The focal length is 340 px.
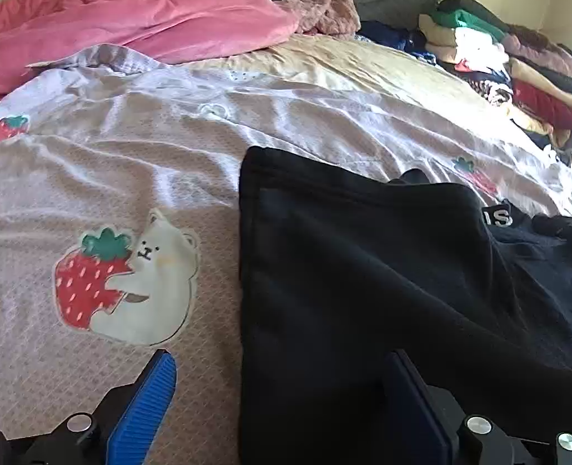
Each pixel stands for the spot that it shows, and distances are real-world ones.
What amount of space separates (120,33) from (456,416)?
2.357ft

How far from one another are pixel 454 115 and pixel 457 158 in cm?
37.4

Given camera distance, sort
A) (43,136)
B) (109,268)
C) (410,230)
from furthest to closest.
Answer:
(43,136) → (410,230) → (109,268)

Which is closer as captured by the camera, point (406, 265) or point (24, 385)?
point (24, 385)

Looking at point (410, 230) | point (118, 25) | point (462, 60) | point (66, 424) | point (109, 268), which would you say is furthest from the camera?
point (462, 60)

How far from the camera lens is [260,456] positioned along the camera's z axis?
0.11 metres

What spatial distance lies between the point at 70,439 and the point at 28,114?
464mm

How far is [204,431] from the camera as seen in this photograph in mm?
119

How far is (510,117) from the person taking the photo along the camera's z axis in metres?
1.31

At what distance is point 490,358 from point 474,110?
888mm

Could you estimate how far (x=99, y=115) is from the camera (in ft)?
1.02

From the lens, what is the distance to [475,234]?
0.20 meters

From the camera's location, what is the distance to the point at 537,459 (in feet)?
0.17

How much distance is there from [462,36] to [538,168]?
3.884ft

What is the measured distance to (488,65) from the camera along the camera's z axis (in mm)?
1262

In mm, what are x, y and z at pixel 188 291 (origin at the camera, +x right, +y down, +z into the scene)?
(-51, 30, 171)

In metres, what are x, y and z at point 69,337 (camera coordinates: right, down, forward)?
(-0.106, 0.048, 0.137)

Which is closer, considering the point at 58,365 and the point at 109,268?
the point at 58,365

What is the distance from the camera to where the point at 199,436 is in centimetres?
11.6

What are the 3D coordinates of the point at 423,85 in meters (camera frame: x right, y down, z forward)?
(0.393, -0.432, 0.867)

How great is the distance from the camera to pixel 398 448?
4.14 inches

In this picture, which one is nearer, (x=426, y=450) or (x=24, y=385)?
(x=426, y=450)
